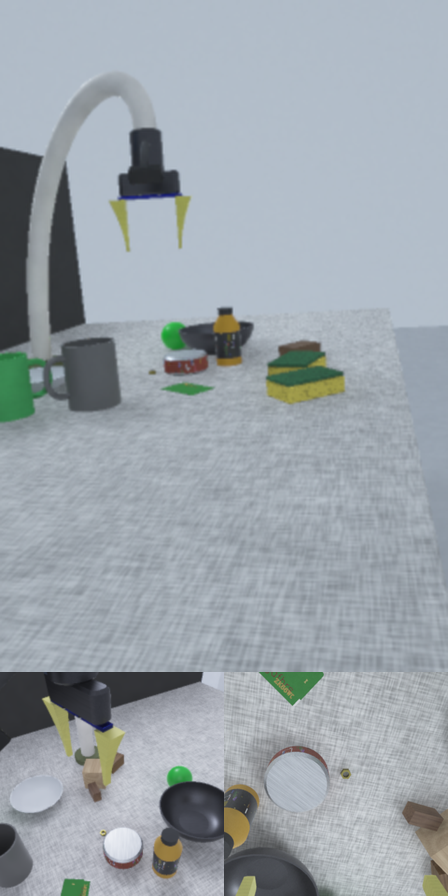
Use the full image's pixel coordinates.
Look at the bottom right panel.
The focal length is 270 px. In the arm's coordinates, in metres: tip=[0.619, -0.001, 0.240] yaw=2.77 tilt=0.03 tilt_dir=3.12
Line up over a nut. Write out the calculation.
Nut: pixel (345, 776)
Where the gripper would land: (322, 750)
Error right in the image ≈ 0.032 m
Error up in the image ≈ -0.036 m
Image right, in the arm's axes = (cos(yaw), sin(yaw)) = (cos(2.77), sin(2.77)) = (-0.932, 0.363)
Image up, in the arm's axes = (-sin(yaw), cos(yaw)) = (-0.363, -0.932)
Move = error right × image right + error up × image up = 0.032 × (-0.932, 0.363) + (-0.036) × (-0.363, -0.932) = (-0.017, 0.045) m
Goal = tip + move = (0.619, -0.001) + (-0.017, 0.045) = (0.602, 0.044) m
Length of the move = √((-0.017)² + 0.045²) = 0.048 m
Already lined up (within 0.02 m)? 0.048 ≥ 0.02, so no
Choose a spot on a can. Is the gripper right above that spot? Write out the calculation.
Can: pixel (296, 779)
Where the gripper would land: (322, 750)
Error right in the image ≈ -0.034 m
Error up in the image ≈ -0.026 m
Image right, in the arm's axes = (cos(yaw), sin(yaw)) = (cos(2.77), sin(2.77)) = (-0.932, 0.363)
Image up, in the arm's axes = (-sin(yaw), cos(yaw)) = (-0.363, -0.932)
Move = error right × image right + error up × image up = -0.034 × (-0.932, 0.363) + (-0.026) × (-0.363, -0.932) = (0.041, 0.012) m
Goal = tip + move = (0.619, -0.001) + (0.041, 0.012) = (0.660, 0.011) m
Length of the move = √(0.041² + 0.012²) = 0.043 m
Lined up (within 0.02 m)? 0.043 ≥ 0.02, so no
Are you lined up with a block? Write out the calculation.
Block: pixel (422, 816)
Where the gripper would land: (322, 750)
Error right in the image ≈ 0.137 m
Error up in the image ≈ -0.086 m
Image right, in the arm's axes = (cos(yaw), sin(yaw)) = (cos(2.77), sin(2.77)) = (-0.932, 0.363)
Image up, in the arm's axes = (-sin(yaw), cos(yaw)) = (-0.363, -0.932)
Move = error right × image right + error up × image up = 0.137 × (-0.932, 0.363) + (-0.086) × (-0.363, -0.932) = (-0.096, 0.130) m
Goal = tip + move = (0.619, -0.001) + (-0.096, 0.130) = (0.523, 0.129) m
Length of the move = √((-0.096)² + 0.130²) = 0.162 m
Lined up (within 0.02 m)? 0.162 ≥ 0.02, so no
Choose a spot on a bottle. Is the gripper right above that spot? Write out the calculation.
Bottle: pixel (230, 822)
Where the gripper would land: (322, 750)
Error right in the image ≈ -0.107 m
Error up in the image ≈ -0.054 m
Image right, in the arm's axes = (cos(yaw), sin(yaw)) = (cos(2.77), sin(2.77)) = (-0.932, 0.363)
Image up, in the arm's axes = (-sin(yaw), cos(yaw)) = (-0.363, -0.932)
Move = error right × image right + error up × image up = -0.107 × (-0.932, 0.363) + (-0.054) × (-0.363, -0.932) = (0.119, 0.011) m
Goal = tip + move = (0.619, -0.001) + (0.119, 0.011) = (0.738, 0.010) m
Length of the move = √(0.119² + 0.011²) = 0.120 m
Lined up (within 0.02 m)? 0.120 ≥ 0.02, so no
